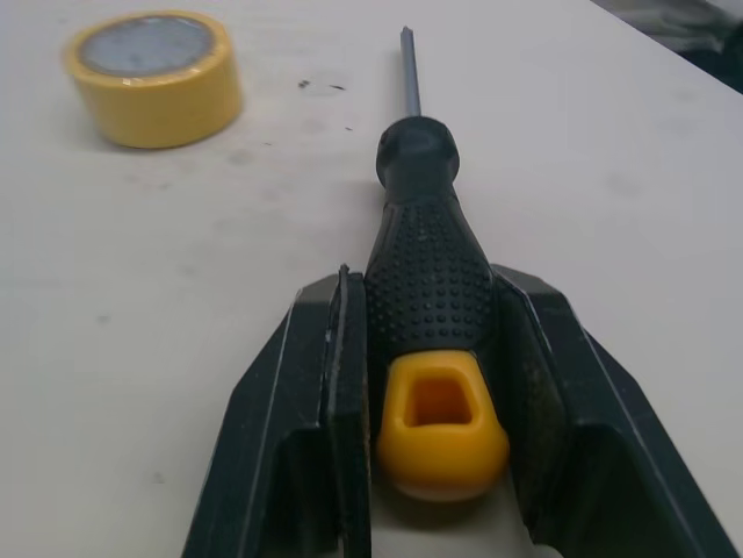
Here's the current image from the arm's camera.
I'm about to grab the yellow end cap seen at column 442, row 444. How wide is it in metres?

Around 0.018 m, I'd say.

